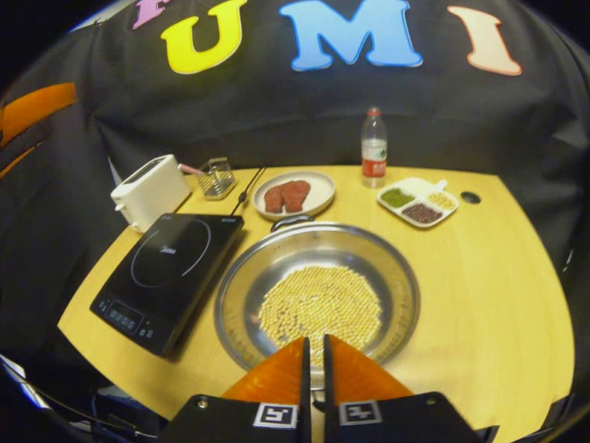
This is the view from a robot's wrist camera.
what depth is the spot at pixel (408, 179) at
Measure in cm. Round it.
Estimated at 56 centimeters.

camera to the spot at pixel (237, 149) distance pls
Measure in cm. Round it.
It's 74 centimeters away.

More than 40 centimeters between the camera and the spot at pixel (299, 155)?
yep

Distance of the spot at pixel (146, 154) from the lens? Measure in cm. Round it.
I'd say 71 centimeters.

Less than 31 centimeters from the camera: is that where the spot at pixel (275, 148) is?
nope

